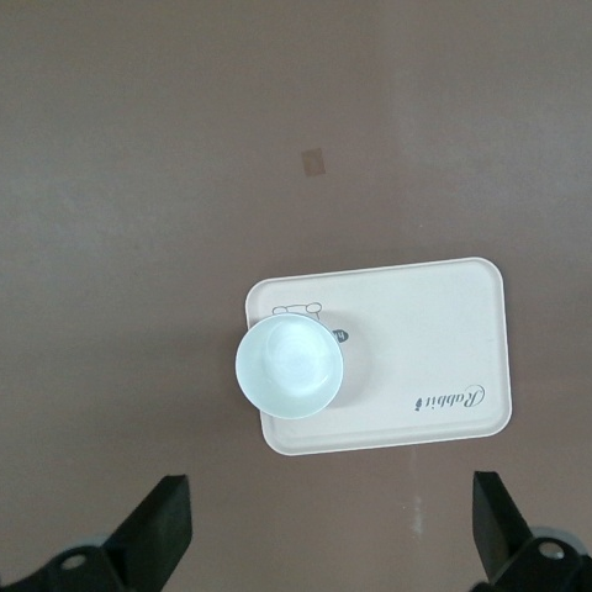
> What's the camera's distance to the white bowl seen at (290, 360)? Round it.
around 57 cm
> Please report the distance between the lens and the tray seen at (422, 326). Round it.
around 58 cm
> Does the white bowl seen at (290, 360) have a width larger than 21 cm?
no
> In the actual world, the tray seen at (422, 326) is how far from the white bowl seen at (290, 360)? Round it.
around 16 cm
